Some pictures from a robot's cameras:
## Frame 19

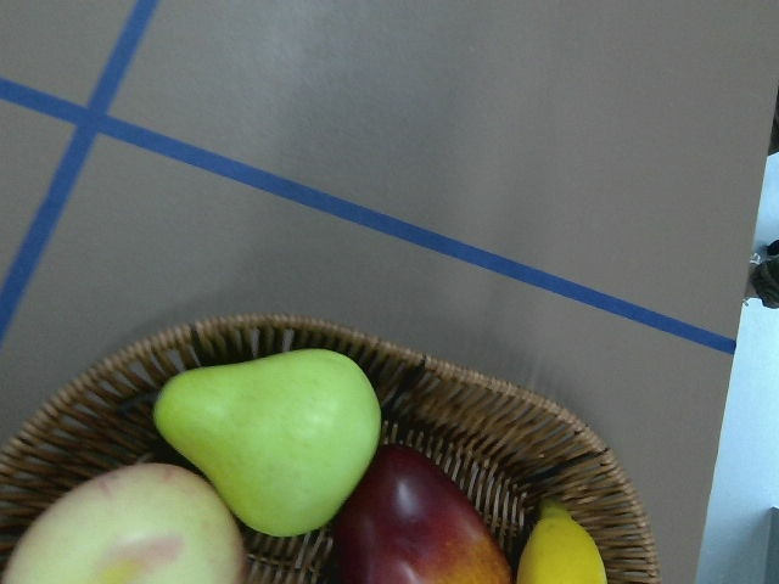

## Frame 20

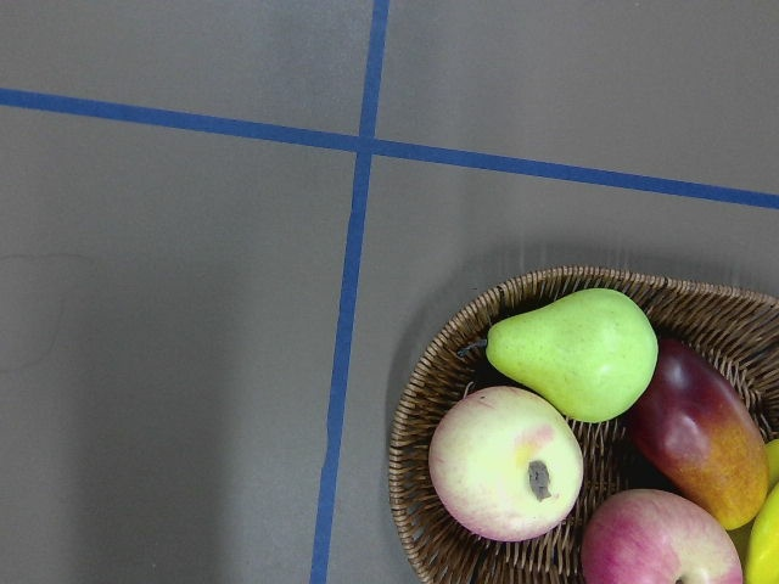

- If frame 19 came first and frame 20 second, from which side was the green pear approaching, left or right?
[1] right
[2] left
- [2] left
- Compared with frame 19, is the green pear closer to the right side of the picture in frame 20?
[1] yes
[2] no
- [1] yes
